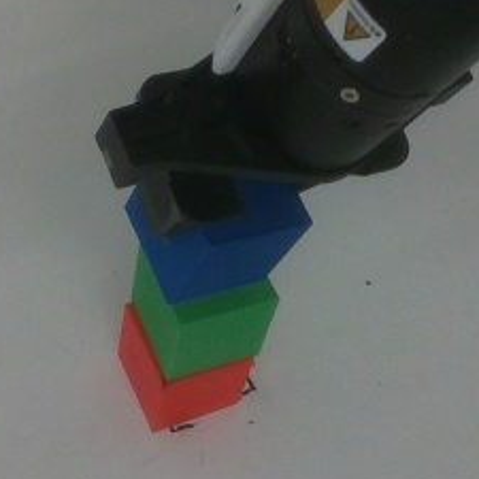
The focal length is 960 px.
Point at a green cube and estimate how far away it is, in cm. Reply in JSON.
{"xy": [207, 333], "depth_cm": 42.5}
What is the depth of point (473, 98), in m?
0.662
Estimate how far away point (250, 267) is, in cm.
40.1
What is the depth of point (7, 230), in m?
0.550
